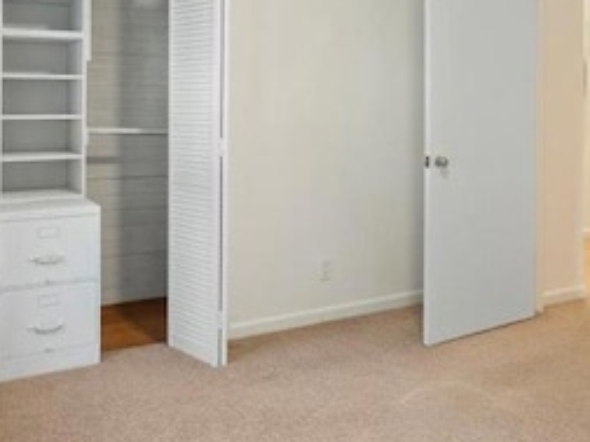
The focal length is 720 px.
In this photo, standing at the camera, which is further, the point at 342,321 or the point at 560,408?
the point at 342,321

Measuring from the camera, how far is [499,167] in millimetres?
3999

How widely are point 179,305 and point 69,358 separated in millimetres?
568

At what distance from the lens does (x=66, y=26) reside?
3.89 m

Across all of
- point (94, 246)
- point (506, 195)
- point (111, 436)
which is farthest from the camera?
point (506, 195)

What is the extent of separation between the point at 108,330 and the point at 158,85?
1485 millimetres

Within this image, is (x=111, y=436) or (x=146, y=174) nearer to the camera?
(x=111, y=436)

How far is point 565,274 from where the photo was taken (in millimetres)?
4643

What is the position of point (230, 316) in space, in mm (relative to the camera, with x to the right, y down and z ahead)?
(-339, 483, 3891)

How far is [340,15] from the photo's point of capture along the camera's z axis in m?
4.00

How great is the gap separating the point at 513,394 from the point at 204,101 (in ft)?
6.17

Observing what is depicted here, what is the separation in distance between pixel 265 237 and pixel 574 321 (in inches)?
72.2

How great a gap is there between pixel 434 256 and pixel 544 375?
75 centimetres

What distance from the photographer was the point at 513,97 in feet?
13.1

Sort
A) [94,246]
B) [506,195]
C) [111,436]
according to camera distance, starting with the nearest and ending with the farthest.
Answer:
[111,436] → [94,246] → [506,195]

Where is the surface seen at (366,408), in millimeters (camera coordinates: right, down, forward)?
(289, 737, 3055)

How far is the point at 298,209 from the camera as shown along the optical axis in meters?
4.03

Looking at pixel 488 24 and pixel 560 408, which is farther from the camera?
pixel 488 24

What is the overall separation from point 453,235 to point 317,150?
870 millimetres

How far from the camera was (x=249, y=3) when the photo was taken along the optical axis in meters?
3.70

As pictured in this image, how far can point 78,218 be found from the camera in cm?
337

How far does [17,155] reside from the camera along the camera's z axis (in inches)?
143

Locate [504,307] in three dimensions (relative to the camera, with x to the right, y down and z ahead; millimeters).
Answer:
(1169, 461, 4130)
